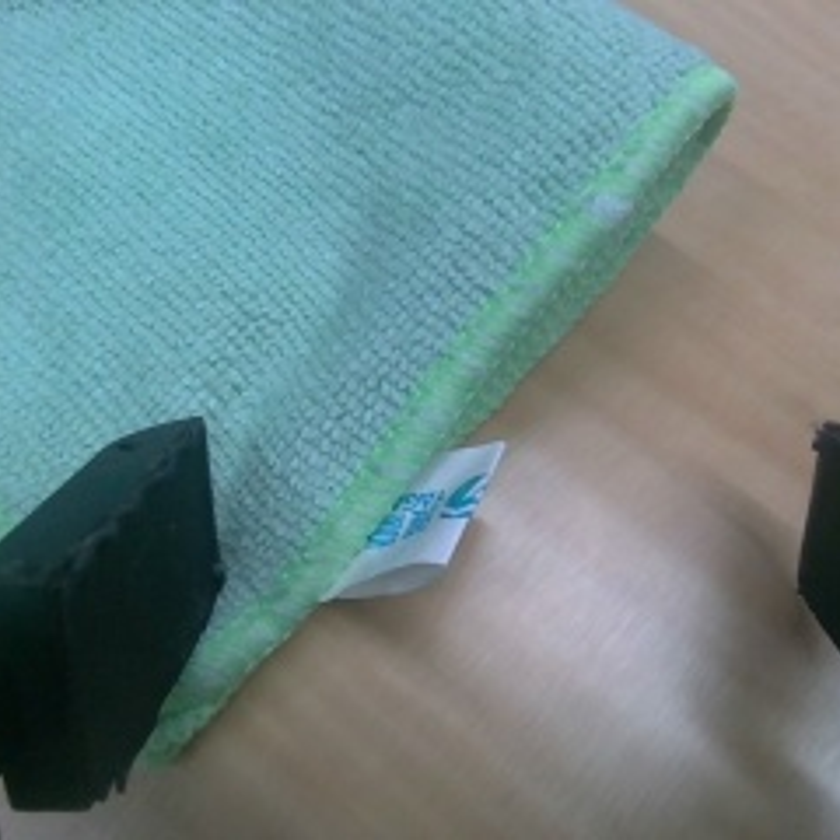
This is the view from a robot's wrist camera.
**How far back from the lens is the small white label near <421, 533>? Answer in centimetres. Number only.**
9.1

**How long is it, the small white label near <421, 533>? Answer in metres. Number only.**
0.024

